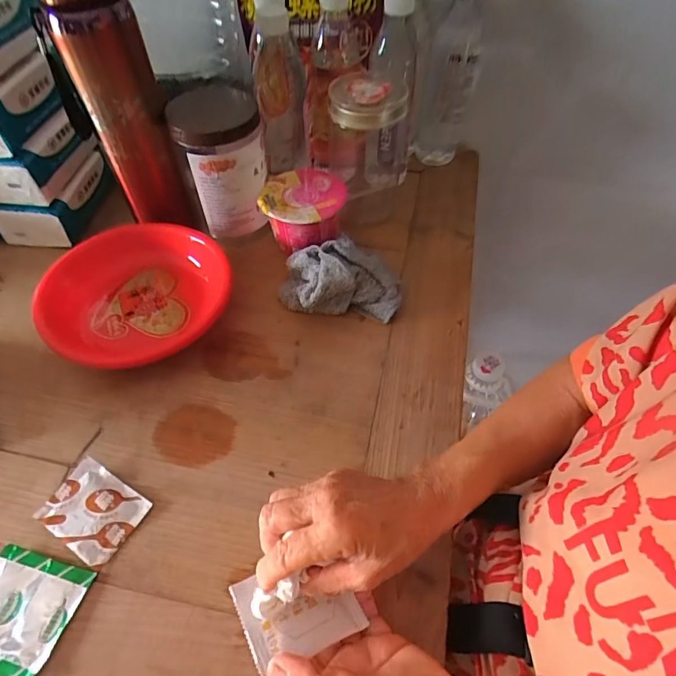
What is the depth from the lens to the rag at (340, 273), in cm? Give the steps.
Edges: (279, 292), (401, 293)
True size across the view ≈ 13.6 cm
Size in the image = √((401 - 279)² + (293 - 292)²) = 122 px
Focal length ≈ 450 px
Depth = focal length · true size / size in the image = 450 · 13.6 / 122 = 50.2 cm
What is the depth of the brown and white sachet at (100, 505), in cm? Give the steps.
Edges: (123, 481), (67, 547)
True size across the view ≈ 7.2 cm
Size in the image = √((123 - 67)² + (547 - 481)²) = 87 px
Depth = focal length · true size / size in the image = 450 · 7.2 / 87 = 37.2 cm
